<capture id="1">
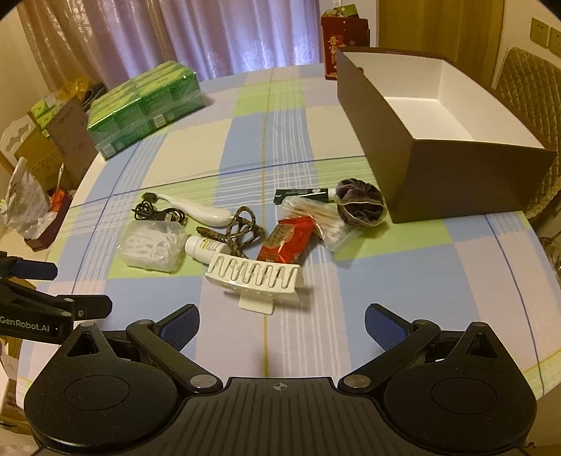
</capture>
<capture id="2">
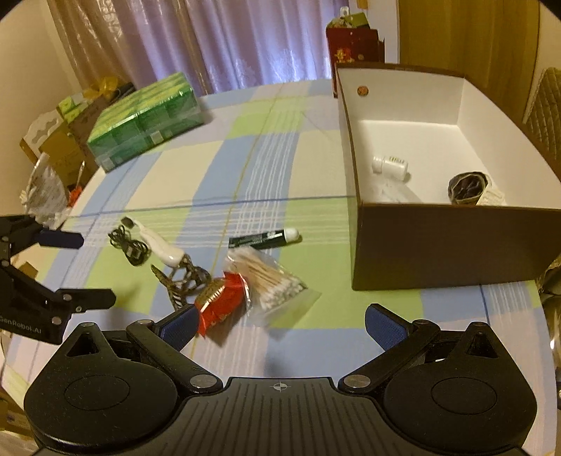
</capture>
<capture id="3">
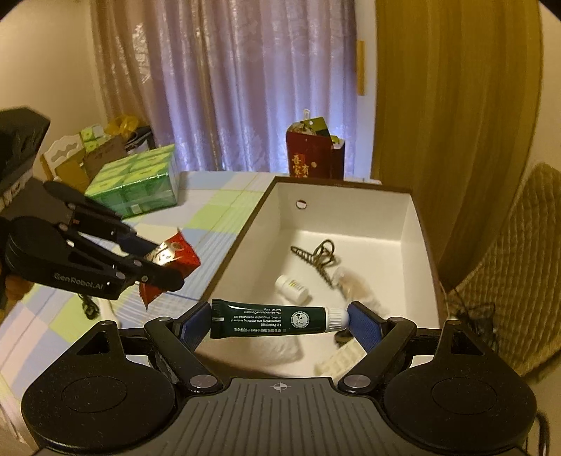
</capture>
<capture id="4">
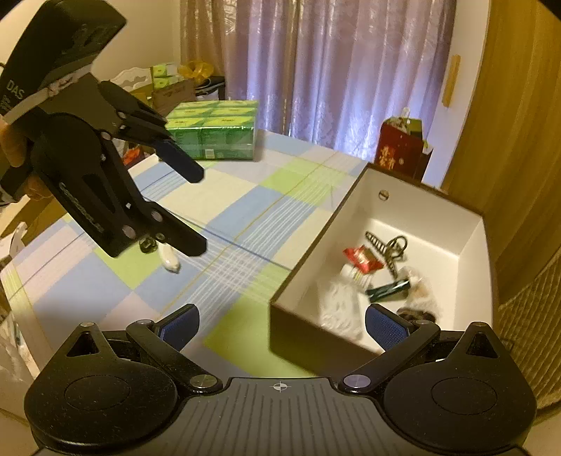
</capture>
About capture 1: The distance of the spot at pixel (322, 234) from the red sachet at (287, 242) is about 0.038 metres.
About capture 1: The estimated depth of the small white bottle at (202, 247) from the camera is 0.271 metres.
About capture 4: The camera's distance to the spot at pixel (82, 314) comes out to 0.312 metres.
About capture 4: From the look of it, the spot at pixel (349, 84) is 1.284 metres from the camera.
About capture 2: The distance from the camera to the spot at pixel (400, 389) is 0.050 metres.
